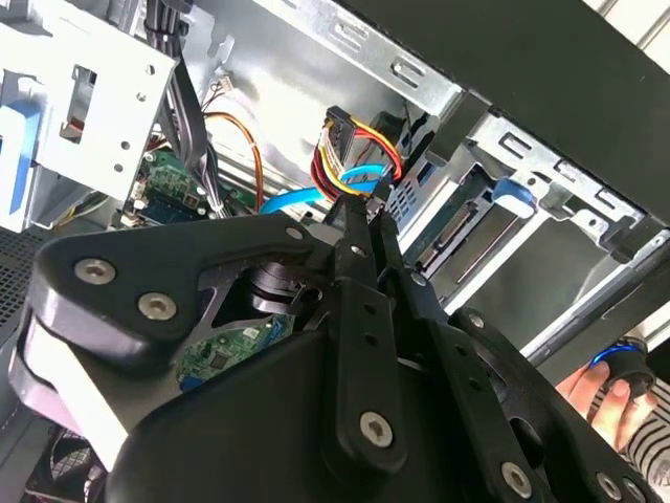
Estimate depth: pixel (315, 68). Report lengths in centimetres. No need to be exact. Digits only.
29
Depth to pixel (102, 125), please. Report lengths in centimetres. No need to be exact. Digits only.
15
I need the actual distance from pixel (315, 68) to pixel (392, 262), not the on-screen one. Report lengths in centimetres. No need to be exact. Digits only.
21
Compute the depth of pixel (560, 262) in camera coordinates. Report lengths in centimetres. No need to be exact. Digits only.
23
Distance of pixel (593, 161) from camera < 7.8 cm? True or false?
false
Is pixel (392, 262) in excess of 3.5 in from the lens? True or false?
true
